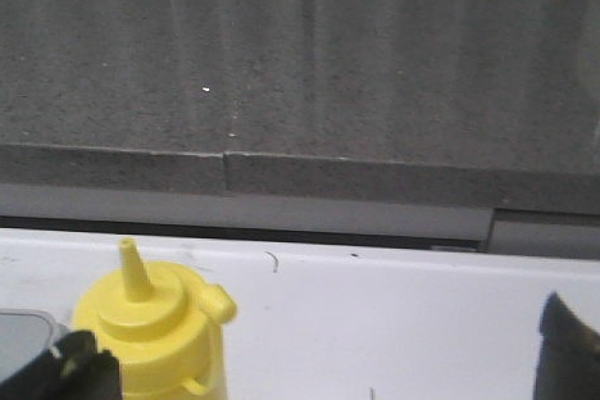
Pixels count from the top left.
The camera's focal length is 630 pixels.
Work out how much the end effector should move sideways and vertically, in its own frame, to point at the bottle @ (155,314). left 67 millimetres, then down 65 millimetres
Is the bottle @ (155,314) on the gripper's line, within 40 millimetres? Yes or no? no
